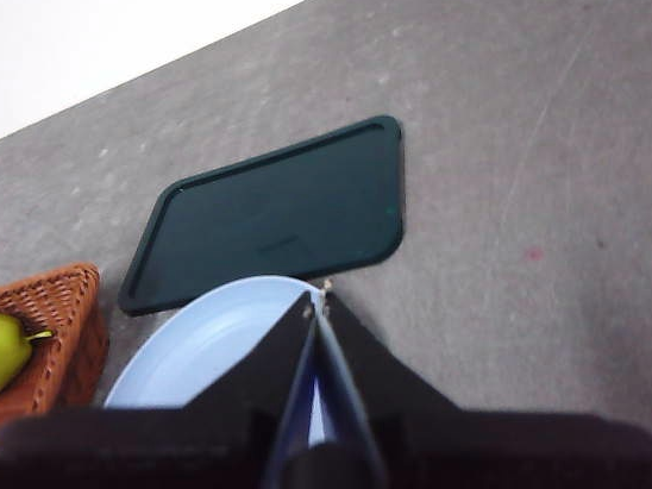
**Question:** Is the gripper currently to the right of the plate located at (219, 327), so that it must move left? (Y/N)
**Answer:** Y

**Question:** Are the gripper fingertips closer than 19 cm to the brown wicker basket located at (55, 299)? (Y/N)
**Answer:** N

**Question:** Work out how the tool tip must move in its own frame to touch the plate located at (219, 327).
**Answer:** 7.5 cm to the left, then 16.6 cm down, then 24.4 cm forward

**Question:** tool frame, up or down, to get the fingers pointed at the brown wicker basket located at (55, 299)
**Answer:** down

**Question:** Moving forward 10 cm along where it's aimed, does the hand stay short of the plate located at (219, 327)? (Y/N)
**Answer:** Y

